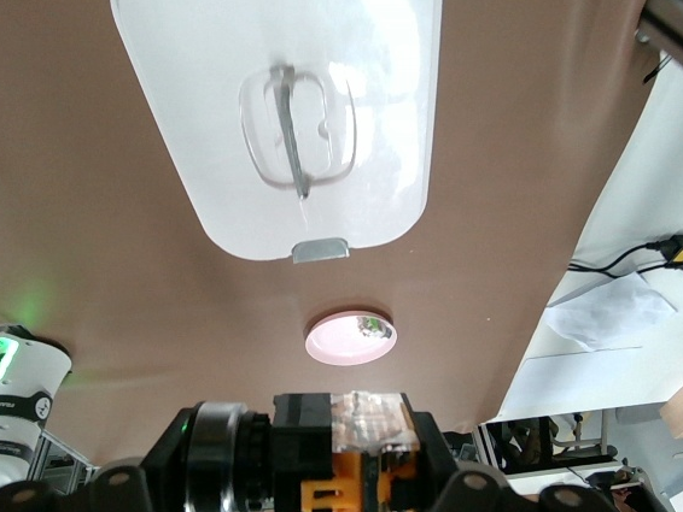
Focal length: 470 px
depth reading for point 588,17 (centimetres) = 51.2
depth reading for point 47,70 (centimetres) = 49.3
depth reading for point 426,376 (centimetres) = 112.4
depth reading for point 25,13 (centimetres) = 45.1
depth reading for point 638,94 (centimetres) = 58.8
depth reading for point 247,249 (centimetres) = 51.8
